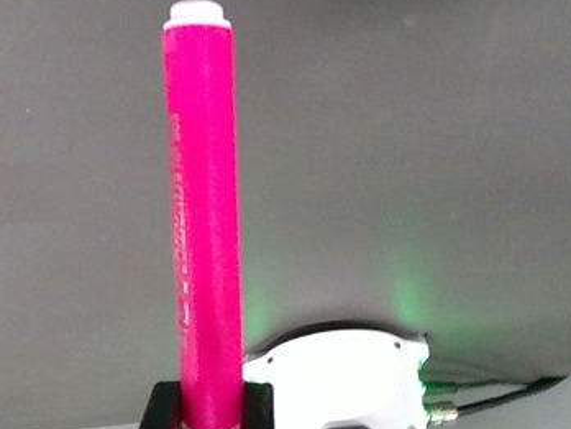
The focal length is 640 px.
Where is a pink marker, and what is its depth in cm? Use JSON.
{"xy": [196, 35], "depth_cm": 12.6}
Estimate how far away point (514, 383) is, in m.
0.777
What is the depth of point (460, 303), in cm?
56.9
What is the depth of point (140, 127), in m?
0.351
